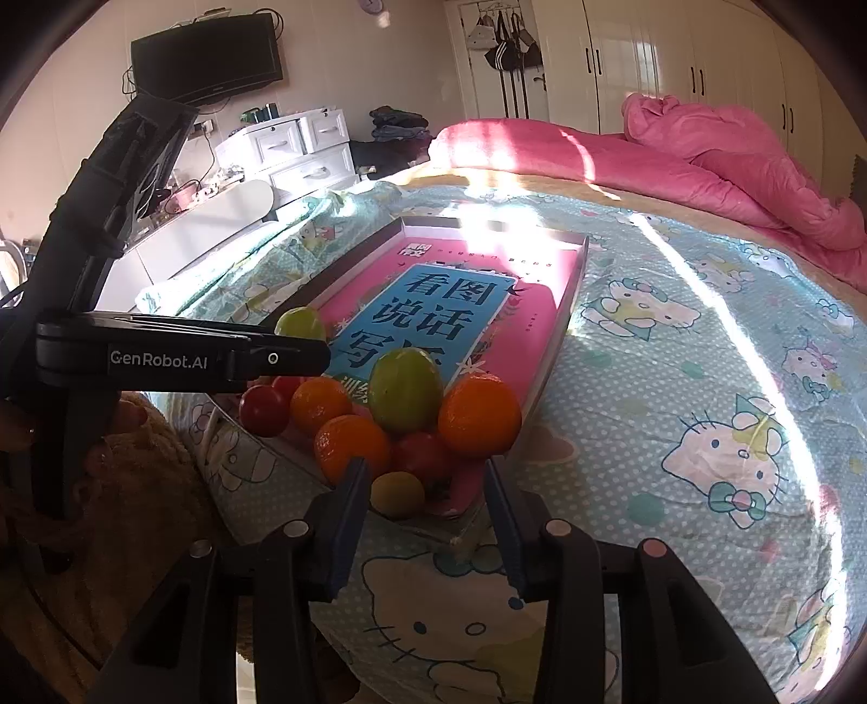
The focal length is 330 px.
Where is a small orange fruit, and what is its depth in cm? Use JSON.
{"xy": [480, 411], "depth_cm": 15.2}
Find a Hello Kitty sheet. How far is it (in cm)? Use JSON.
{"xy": [699, 416], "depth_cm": 16.4}
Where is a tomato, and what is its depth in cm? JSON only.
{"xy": [263, 411], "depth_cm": 17.2}
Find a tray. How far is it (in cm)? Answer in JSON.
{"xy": [486, 297], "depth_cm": 27.4}
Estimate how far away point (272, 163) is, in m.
1.07
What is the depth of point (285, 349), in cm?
13.8
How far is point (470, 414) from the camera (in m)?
0.15
